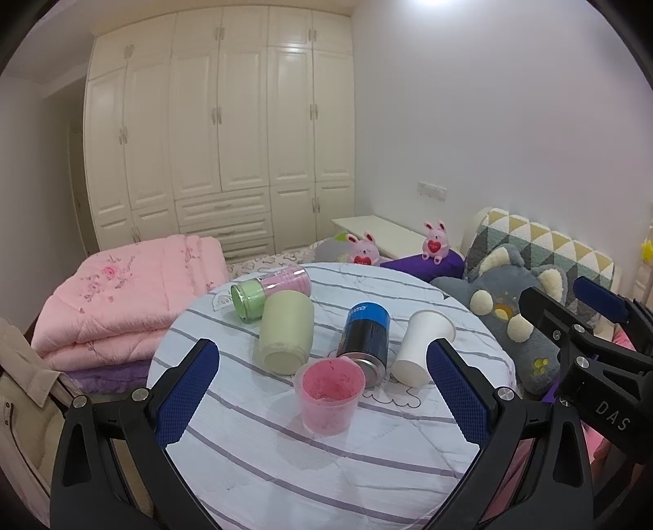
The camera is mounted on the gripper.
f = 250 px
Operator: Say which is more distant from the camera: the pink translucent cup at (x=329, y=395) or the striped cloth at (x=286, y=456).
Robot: pink translucent cup
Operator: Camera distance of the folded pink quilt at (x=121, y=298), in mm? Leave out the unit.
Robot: 704
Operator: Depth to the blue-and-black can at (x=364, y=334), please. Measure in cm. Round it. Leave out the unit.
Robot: 29
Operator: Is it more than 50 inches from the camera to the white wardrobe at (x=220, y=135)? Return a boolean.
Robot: true
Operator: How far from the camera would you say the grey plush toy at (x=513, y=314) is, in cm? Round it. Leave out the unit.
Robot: 62
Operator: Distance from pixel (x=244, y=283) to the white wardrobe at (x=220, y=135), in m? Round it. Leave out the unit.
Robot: 1.70
